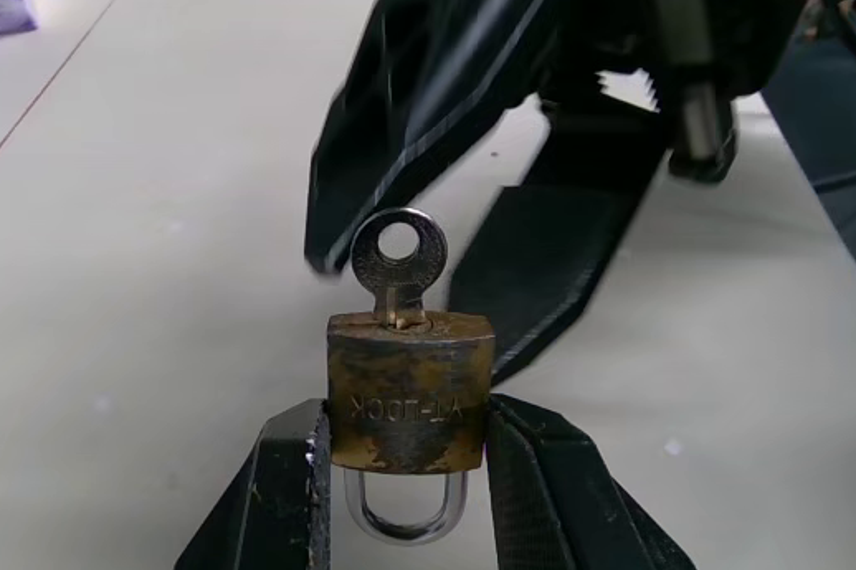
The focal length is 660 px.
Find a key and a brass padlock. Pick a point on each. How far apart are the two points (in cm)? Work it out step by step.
Key: at (397, 263), depth: about 9.4 cm
Brass padlock: at (408, 389), depth: about 9.3 cm
Offset in the image plane: about 1.8 cm
Depth offset = 9.4 - 9.3 = 0.1 cm
Distance = sqrt(offset in the image plane^2 + depth offset^2) = sqrt(1.8^2 + 0.1^2) = 1.8 cm
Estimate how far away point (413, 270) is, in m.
0.094
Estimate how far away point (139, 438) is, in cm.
19.7
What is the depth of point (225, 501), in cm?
7.1
